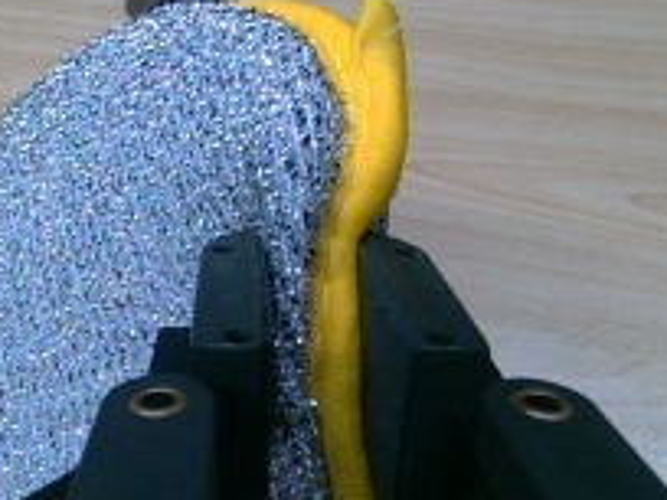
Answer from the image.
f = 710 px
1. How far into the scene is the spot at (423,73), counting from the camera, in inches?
Estimated at 11.5in.
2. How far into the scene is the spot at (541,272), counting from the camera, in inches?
Estimated at 9.3in.
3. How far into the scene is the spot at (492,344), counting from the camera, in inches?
Estimated at 8.8in.
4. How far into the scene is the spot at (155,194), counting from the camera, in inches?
Estimated at 3.9in.
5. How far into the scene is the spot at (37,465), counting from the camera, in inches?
Estimated at 4.0in.
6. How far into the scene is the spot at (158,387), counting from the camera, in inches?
Estimated at 2.7in.
